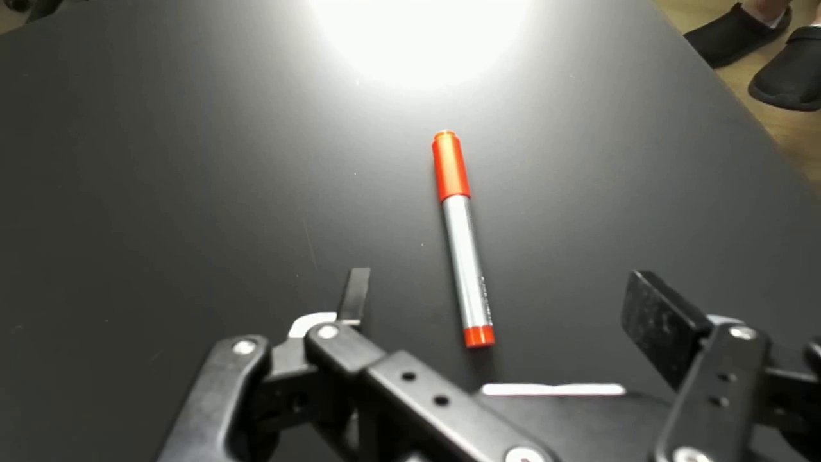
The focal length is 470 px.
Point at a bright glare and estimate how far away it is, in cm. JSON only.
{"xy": [419, 32], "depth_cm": 35.9}
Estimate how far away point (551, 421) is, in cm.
8.8
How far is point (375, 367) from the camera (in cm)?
9.4
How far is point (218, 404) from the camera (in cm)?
8.8
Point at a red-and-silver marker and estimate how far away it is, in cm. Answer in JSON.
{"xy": [462, 240], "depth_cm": 28.1}
